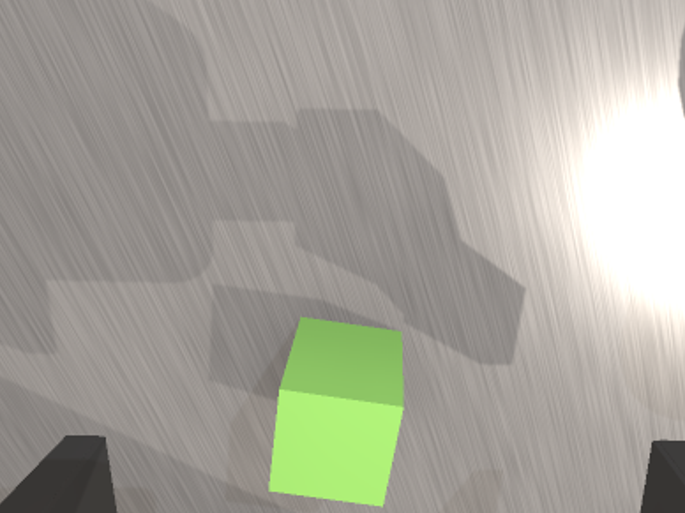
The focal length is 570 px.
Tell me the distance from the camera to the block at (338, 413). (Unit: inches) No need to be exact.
5
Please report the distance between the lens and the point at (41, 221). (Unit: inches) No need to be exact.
5
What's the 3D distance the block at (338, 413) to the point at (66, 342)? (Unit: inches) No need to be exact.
3
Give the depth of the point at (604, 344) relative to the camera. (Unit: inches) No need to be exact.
5
